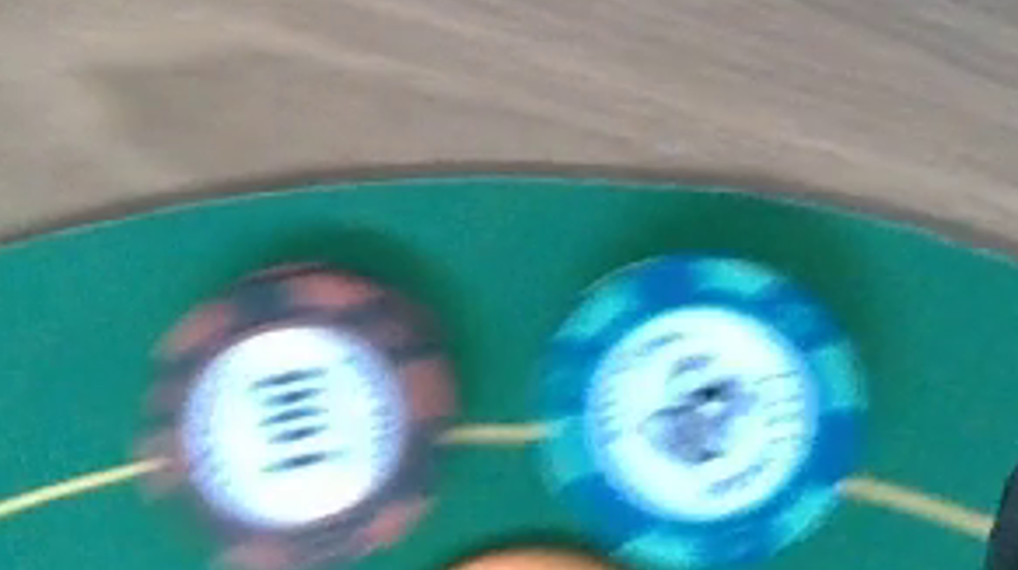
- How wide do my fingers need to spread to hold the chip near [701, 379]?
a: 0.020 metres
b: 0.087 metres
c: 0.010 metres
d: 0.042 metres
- d: 0.042 metres
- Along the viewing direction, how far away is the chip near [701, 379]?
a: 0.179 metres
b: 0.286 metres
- a: 0.179 metres
